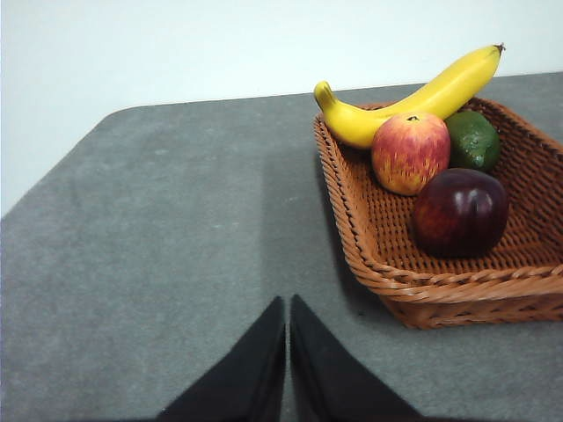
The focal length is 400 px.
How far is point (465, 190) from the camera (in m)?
0.27
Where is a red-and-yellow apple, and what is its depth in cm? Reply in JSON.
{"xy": [409, 151], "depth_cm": 33.9}
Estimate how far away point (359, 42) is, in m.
0.67
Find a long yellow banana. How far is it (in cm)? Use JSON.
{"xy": [413, 96], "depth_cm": 40.6}
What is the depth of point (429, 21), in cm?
65.3
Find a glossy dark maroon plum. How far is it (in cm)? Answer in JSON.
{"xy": [459, 212], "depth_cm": 26.2}
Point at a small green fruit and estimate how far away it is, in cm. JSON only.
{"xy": [475, 140], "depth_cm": 36.0}
